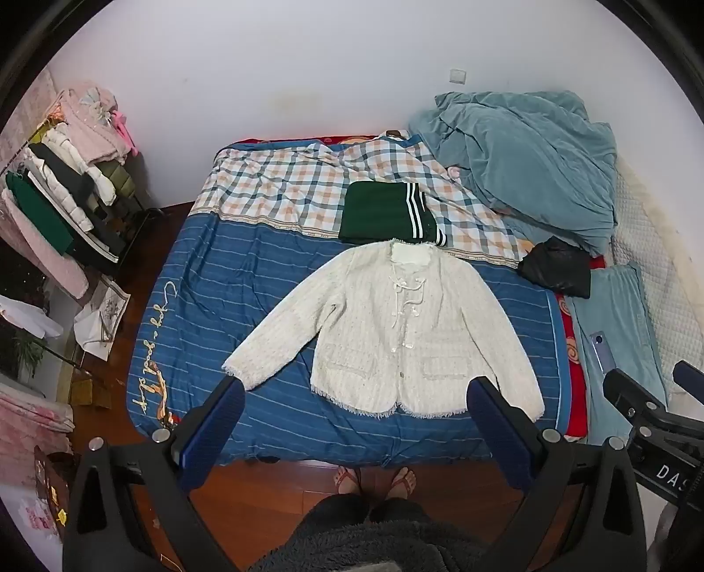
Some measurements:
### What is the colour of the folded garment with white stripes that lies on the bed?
The folded garment is dark green.

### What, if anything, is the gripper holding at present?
The gripper is not holding anything.

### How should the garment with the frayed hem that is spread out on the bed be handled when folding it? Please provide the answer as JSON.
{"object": "jacket", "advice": "Grasp it gently by the sleeves or shoulders, fold the sleeves inward, and avoid pulling on the frayed hem or the front ties."}

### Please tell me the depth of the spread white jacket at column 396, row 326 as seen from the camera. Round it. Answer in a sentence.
The spread white jacket at column 396, row 326 is at a depth of 0.68 m.

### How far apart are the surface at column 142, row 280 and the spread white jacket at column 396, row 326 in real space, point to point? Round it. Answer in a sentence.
distance from the surface at column 142, row 280 to the spread white jacket at column 396, row 326 is roughly 1.76 m

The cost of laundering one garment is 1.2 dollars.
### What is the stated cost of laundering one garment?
The stated cost is 1.2 dollars.

